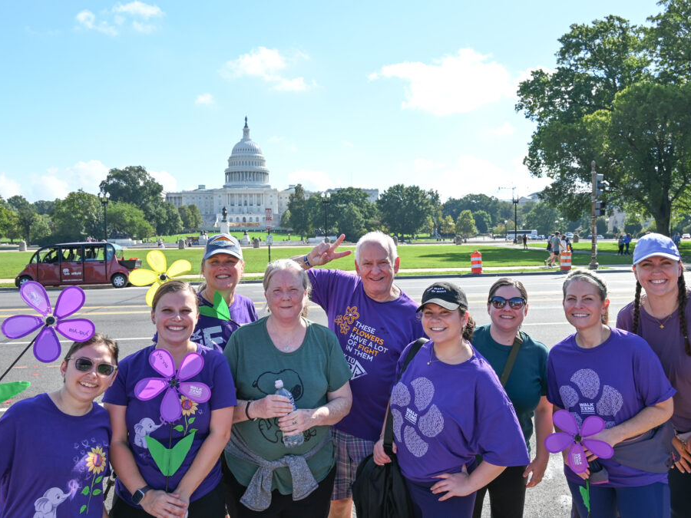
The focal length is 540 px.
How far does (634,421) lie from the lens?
2.43 m

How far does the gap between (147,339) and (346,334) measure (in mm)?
7262

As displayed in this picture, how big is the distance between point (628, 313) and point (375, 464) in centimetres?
164

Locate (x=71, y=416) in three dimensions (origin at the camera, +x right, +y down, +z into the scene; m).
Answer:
(-1.21, 0.70, 2.41)

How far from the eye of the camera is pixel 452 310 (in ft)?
7.74

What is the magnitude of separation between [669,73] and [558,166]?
9.52 m

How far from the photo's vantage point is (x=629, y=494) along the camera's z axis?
249 cm

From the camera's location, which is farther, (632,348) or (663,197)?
(663,197)

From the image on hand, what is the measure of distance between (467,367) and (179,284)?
1461 mm

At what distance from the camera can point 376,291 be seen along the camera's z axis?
10.5ft

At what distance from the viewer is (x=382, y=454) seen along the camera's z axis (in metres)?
2.56

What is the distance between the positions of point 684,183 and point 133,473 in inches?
1664

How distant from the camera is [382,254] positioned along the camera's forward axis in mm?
3107

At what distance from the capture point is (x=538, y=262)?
28.4 m

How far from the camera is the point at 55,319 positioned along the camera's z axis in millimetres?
2443

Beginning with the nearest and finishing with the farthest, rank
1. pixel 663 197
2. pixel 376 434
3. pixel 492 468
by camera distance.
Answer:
pixel 492 468 < pixel 376 434 < pixel 663 197

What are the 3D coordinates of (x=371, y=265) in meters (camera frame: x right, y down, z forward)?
(0.15, 0.04, 3.13)

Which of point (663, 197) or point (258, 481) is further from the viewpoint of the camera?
point (663, 197)

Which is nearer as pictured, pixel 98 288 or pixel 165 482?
pixel 165 482

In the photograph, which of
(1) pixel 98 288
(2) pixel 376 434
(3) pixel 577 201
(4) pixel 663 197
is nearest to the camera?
(2) pixel 376 434

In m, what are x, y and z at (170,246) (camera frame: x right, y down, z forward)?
(-23.30, -1.63, 72.45)

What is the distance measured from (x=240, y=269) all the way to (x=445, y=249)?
46212 millimetres

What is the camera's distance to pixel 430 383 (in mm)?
2416
